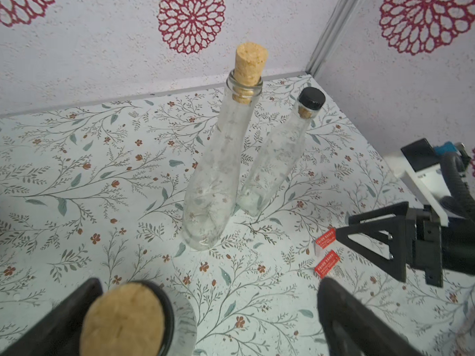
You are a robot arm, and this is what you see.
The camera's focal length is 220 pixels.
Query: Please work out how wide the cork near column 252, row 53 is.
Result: 20mm
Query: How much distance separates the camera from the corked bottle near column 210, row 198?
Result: 272mm
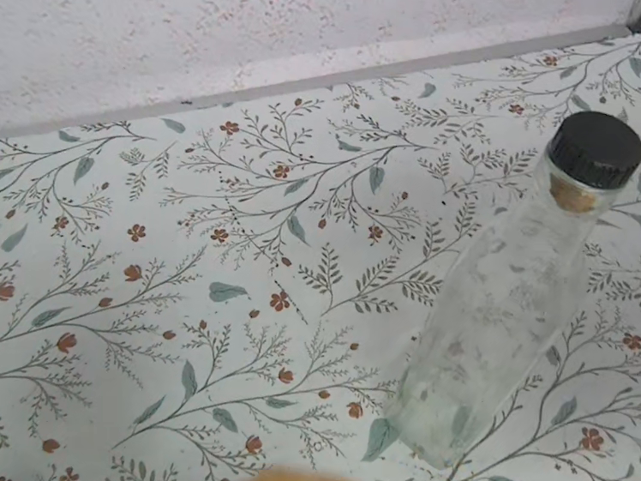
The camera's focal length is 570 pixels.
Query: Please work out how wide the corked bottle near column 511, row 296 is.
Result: 58mm
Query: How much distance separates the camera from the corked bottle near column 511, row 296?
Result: 267mm
